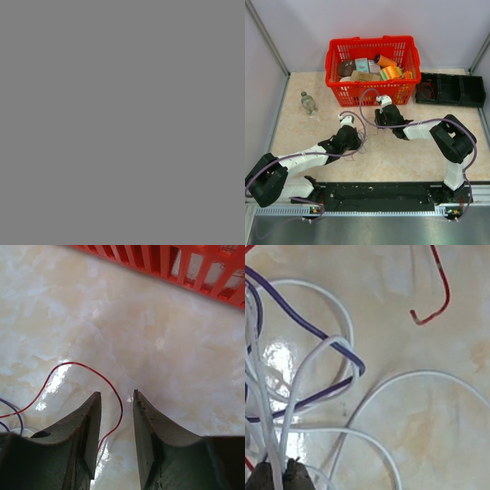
### distance camera pixel <335, 253>
(in metres) Reply in plain English.
The z-distance from the camera to pixel <335, 253> is 0.201 meters.

### Is pixel <283, 395> more remote from the camera than pixel <407, 394>? Return a boolean.
False

### Work out which of pixel <298, 350> and pixel <459, 280> is closer to the camera. Reply in plain English.
Depth-wise, of pixel <298, 350> and pixel <459, 280>, the nearer is pixel <298, 350>.

### Give the depth of pixel <474, 333> relative to the camera. (in metres) Reply in plain English.
Relative to the camera, pixel <474, 333> sits at a depth of 0.237 meters.

### Estimate the distance from the camera to pixel <400, 425>. (in metres) Reply in plain English.
The image puts pixel <400, 425> at a depth of 0.217 meters.

